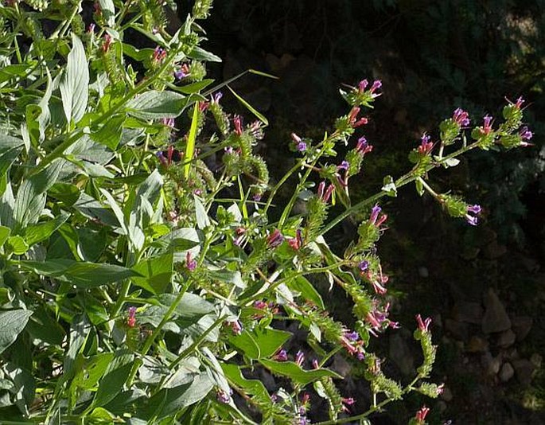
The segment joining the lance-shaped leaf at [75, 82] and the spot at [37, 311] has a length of 16 cm.
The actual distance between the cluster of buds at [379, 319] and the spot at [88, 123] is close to 26 cm.
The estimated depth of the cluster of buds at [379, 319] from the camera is 100 cm.
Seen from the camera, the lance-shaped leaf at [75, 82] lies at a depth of 92 cm.
